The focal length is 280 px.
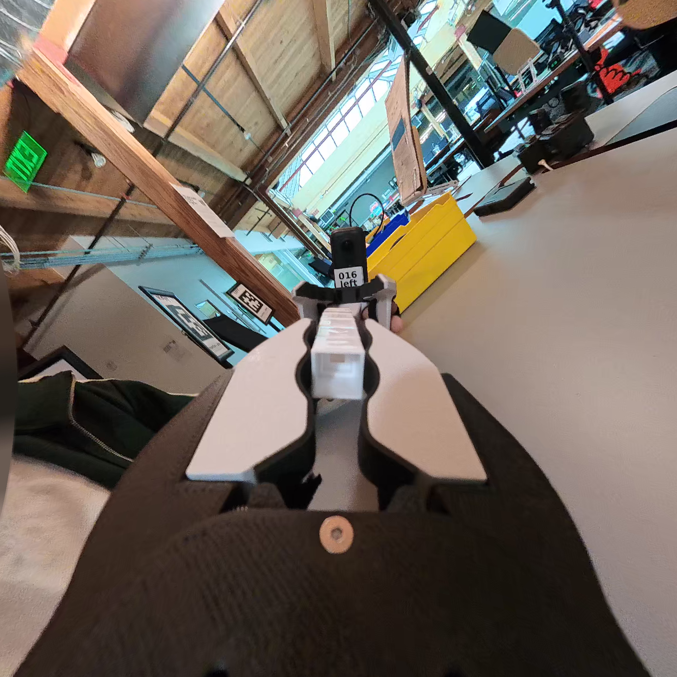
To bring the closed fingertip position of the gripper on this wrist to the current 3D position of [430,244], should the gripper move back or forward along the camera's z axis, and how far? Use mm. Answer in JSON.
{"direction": "forward", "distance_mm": 365}

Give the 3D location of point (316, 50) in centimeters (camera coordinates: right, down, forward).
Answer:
(-35.2, -467.8, 461.5)

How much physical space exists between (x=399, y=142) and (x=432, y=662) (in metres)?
1.466

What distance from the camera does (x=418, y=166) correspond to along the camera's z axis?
106.4cm

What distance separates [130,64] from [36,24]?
0.499 metres

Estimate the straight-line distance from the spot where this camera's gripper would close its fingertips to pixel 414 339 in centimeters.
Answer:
28.9

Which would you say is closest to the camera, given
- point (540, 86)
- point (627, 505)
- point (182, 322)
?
point (627, 505)

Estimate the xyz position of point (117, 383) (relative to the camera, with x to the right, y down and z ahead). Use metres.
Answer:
(-0.337, 0.069, 0.432)

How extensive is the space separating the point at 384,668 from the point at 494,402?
21.8 centimetres

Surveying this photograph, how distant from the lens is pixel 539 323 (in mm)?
250

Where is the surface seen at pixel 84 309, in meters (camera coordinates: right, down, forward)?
(-3.468, -0.402, 3.877)

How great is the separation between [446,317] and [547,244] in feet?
0.457

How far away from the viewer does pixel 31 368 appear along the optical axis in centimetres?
67.1

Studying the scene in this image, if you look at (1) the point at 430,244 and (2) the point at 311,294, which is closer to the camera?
(2) the point at 311,294

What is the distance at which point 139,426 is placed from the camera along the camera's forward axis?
0.389 m

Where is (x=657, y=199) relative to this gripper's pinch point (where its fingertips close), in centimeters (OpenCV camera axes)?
(28.6, -11.8, 11.0)

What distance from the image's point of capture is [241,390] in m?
0.086

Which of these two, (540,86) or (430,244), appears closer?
(430,244)

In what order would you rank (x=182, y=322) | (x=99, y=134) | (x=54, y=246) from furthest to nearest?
(x=54, y=246) → (x=99, y=134) → (x=182, y=322)

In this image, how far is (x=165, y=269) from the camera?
4.738 meters

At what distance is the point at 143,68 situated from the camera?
1.797m

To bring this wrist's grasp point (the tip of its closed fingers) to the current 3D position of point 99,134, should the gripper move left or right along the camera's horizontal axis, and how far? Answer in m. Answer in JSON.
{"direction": "left", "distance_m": 1.449}

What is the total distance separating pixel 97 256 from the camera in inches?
139.03

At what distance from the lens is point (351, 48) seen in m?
4.667

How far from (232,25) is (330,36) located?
200.7 cm

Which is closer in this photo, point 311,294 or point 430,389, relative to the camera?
point 430,389

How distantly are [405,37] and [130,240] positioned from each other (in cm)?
477.7
